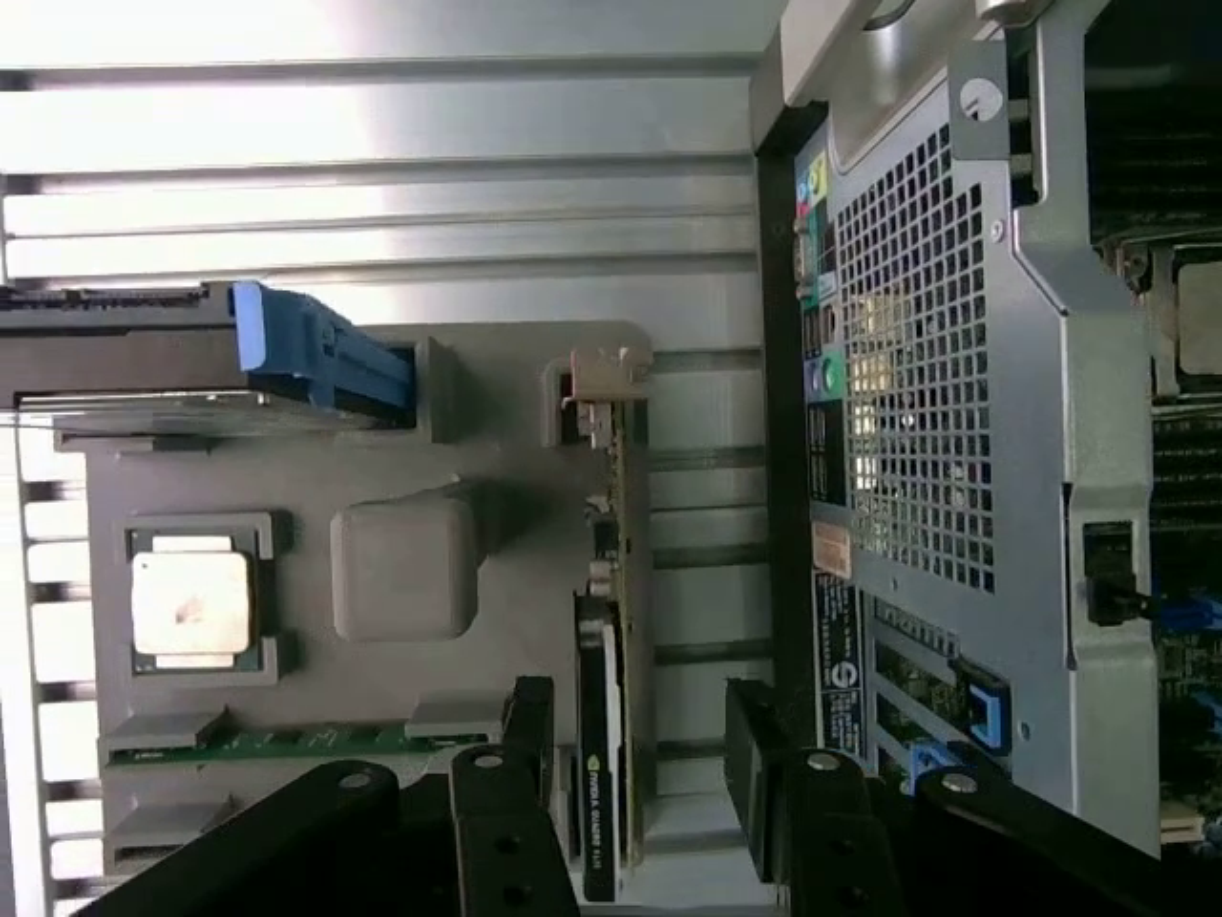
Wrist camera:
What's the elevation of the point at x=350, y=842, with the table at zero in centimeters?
21.7 cm
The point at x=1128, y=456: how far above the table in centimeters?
17.0 cm
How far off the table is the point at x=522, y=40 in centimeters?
0.0 cm
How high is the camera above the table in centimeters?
30.5 cm
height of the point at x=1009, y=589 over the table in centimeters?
15.0 cm
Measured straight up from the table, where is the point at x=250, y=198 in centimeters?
0.0 cm
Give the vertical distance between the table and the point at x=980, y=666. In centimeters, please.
13.7 cm
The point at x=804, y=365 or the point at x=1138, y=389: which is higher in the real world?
the point at x=1138, y=389
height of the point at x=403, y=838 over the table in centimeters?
21.3 cm
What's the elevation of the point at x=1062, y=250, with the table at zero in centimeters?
15.6 cm
